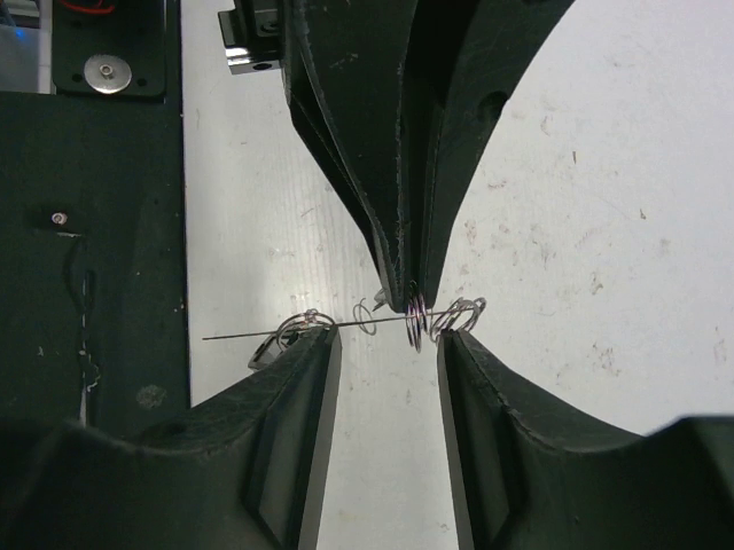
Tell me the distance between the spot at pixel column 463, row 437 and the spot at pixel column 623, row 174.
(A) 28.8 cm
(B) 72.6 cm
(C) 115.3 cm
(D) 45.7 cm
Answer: D
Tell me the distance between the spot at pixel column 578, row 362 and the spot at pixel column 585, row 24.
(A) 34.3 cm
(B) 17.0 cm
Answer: A
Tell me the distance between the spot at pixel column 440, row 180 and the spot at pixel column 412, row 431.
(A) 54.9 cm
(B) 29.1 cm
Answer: B
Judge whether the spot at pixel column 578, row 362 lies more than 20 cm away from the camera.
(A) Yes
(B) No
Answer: A
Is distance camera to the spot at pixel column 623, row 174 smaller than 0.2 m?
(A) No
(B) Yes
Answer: A
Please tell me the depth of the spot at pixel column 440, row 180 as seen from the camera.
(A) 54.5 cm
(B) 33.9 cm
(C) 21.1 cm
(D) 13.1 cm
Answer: D
